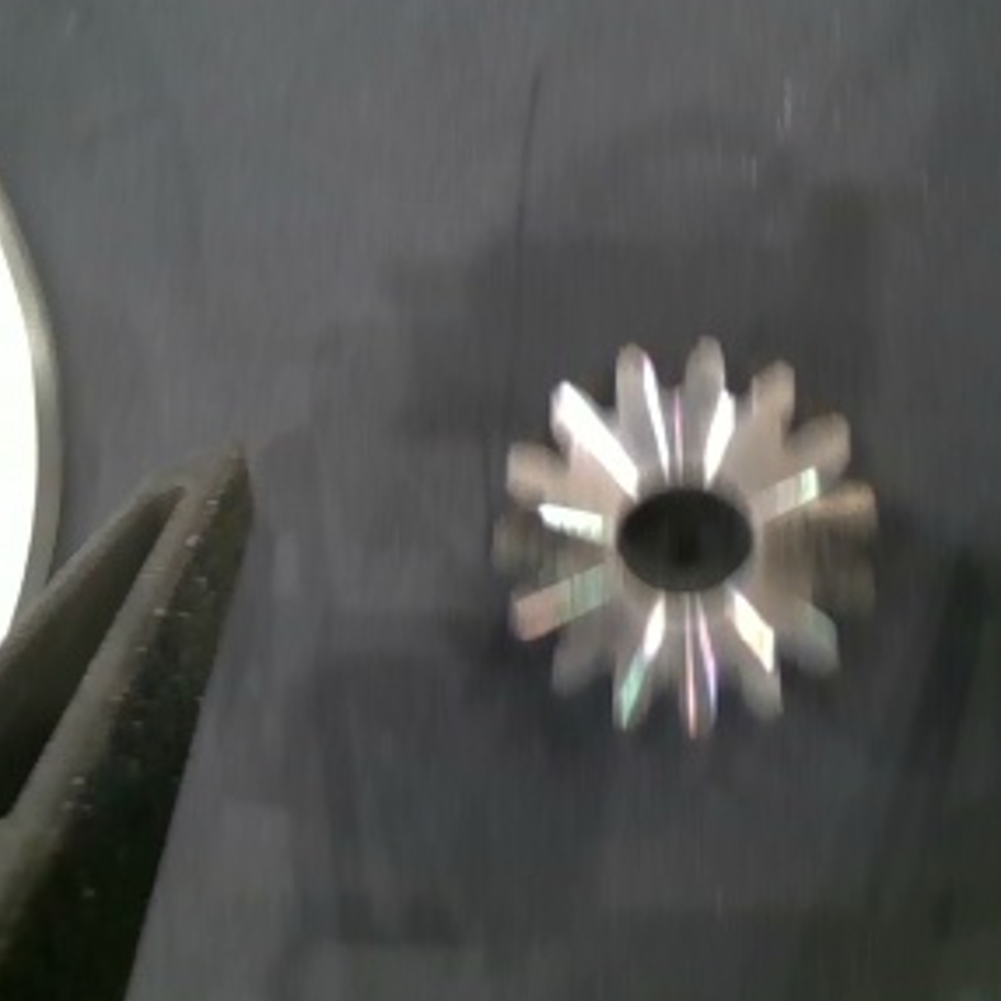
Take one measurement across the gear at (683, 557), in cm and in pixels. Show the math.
Physical size: about 4.0 cm
Endpoints: (675, 690), (698, 344)
Size in pixels = sqrt((698 - 675)^2 + (690 - 344)^2) = 347 px
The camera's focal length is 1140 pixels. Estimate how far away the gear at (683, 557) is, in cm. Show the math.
Distance from the camera = focal length * physical size / size in pixels = 1140 * 4.0 / 347 = 13.1 cm
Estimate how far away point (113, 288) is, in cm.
15.0
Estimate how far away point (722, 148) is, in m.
0.141
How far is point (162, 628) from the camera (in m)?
0.096
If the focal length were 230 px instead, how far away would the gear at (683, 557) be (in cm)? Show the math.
Distance from the camera = focal length * physical size / size in pixels = 230 * 4.0 / 347 = 2.7 cm
